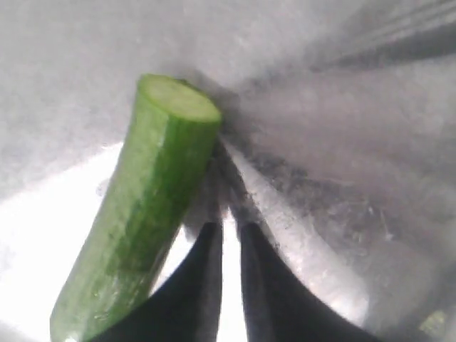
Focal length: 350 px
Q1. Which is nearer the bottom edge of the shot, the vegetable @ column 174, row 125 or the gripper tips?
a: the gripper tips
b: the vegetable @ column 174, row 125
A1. a

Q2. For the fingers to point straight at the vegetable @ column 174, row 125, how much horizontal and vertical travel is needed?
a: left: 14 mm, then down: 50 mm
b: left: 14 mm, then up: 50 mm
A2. b

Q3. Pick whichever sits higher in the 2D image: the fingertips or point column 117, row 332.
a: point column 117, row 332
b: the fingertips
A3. b

